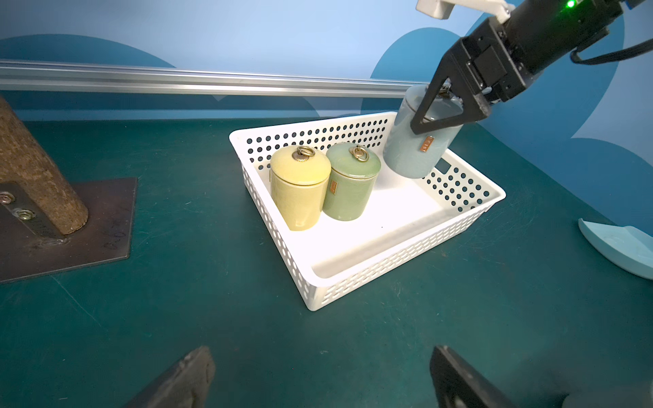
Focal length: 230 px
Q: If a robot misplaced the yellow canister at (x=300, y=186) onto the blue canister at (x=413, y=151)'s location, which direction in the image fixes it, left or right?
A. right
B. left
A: B. left
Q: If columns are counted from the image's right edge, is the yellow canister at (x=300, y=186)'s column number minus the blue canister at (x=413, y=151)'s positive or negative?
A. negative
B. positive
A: B. positive
